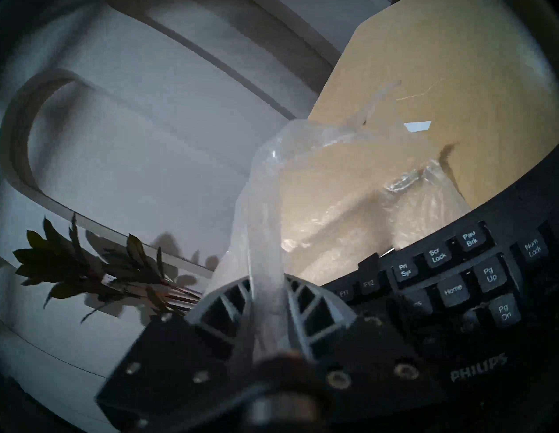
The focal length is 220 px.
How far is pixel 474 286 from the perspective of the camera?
0.073 metres

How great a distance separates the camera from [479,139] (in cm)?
12.8

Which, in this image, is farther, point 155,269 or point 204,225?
point 204,225

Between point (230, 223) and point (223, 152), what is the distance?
0.564 metres

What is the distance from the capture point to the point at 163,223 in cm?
147.9

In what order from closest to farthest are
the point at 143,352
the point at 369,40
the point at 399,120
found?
the point at 143,352 < the point at 399,120 < the point at 369,40

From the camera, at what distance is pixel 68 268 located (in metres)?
0.919

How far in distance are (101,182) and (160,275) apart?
73.7 centimetres

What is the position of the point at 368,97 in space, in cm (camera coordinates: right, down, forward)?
(11.7, -15.5, 26.4)

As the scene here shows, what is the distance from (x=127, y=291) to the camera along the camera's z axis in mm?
1153

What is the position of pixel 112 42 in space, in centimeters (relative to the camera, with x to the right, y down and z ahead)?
(-101.2, -106.0, 98.6)

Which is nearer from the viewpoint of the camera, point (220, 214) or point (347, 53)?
point (347, 53)

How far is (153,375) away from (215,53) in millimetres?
1909

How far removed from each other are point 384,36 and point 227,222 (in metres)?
1.531

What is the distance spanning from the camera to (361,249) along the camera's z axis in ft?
0.573

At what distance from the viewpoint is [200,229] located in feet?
5.239

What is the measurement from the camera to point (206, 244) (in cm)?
163.2

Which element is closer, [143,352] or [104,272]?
[143,352]

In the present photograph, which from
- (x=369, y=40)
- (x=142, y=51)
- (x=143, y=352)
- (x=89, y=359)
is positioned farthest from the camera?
(x=89, y=359)

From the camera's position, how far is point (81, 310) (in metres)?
1.274

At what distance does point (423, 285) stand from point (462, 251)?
0.022 meters

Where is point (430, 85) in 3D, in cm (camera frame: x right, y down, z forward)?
(15.1, -13.0, 18.5)

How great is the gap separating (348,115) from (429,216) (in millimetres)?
201
